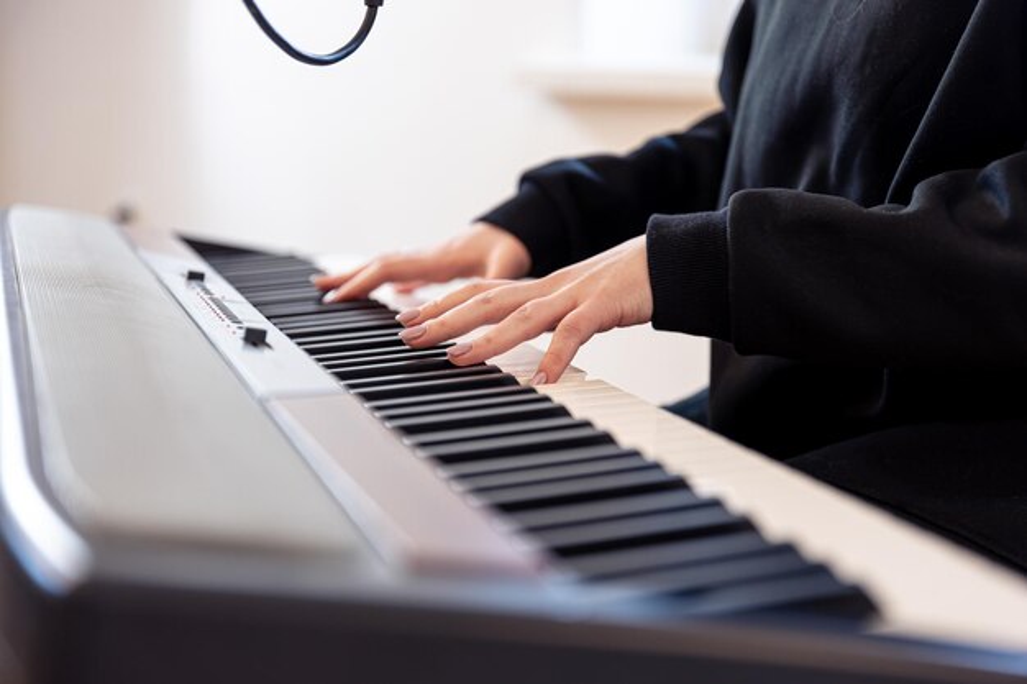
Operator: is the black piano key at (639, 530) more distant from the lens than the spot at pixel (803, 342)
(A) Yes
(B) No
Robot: B
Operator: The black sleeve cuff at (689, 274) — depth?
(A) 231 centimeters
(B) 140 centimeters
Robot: B
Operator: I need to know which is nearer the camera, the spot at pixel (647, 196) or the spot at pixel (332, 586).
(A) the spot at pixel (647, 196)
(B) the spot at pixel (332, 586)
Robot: B
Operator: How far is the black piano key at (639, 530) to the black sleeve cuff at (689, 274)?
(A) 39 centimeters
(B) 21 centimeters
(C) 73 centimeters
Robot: A
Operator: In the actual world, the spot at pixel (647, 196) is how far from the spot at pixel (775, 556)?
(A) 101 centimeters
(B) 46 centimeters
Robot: A
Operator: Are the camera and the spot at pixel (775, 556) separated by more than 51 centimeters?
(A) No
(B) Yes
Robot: B
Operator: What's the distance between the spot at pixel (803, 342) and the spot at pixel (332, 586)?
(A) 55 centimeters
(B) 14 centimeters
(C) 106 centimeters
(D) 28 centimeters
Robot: A
